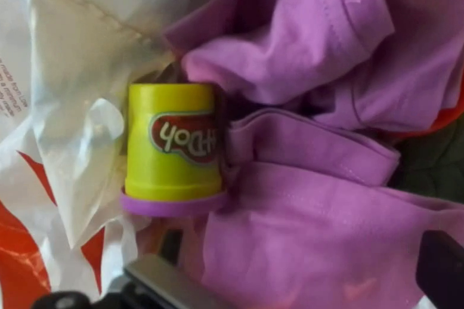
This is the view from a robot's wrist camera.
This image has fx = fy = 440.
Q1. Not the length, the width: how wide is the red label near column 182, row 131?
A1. 1.7 cm

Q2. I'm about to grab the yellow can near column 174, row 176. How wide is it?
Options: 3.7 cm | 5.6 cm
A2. 3.7 cm

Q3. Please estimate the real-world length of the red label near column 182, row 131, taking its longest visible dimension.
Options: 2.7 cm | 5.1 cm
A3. 2.7 cm

